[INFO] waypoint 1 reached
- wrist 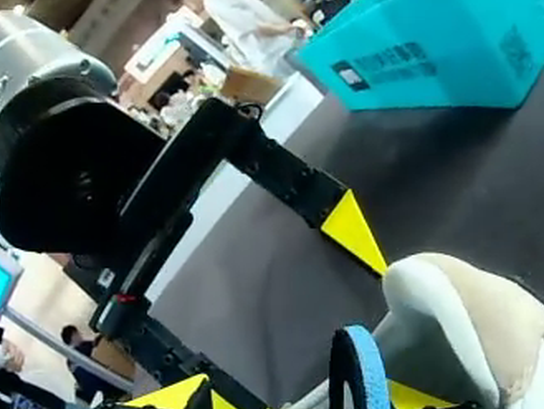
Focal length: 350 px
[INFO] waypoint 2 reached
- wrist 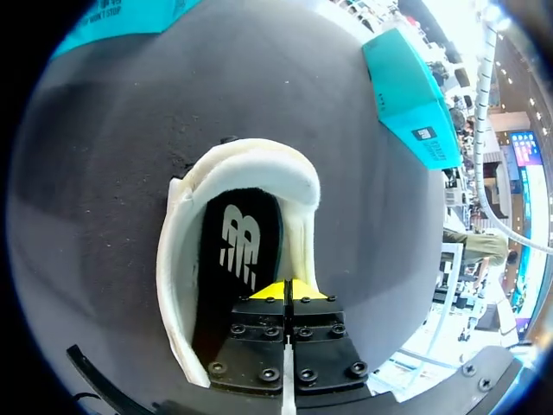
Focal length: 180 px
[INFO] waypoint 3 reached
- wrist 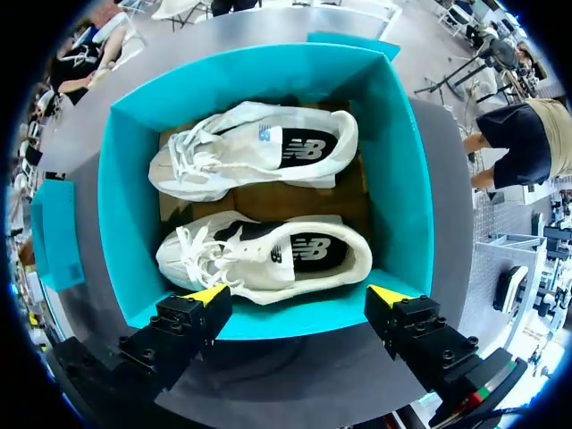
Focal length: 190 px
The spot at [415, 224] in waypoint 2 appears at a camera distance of 38.9 cm.
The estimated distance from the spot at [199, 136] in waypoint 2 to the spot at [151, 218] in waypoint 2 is 8.6 cm.
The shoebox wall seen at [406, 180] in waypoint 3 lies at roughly 18.2 cm from the camera.
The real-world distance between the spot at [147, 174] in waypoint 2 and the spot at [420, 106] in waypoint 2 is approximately 40.8 cm.
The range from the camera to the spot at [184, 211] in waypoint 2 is 6.2 cm.
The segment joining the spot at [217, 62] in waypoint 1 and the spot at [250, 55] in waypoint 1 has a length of 88.4 cm.
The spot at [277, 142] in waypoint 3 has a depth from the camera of 17.6 cm.
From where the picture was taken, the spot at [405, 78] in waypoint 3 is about 108.1 cm away.
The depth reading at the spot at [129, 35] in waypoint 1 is 564.2 cm.
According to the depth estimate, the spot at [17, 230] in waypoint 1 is 10.5 cm from the camera.
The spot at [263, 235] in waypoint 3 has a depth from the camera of 18.7 cm.
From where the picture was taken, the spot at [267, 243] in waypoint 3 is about 17.8 cm away.
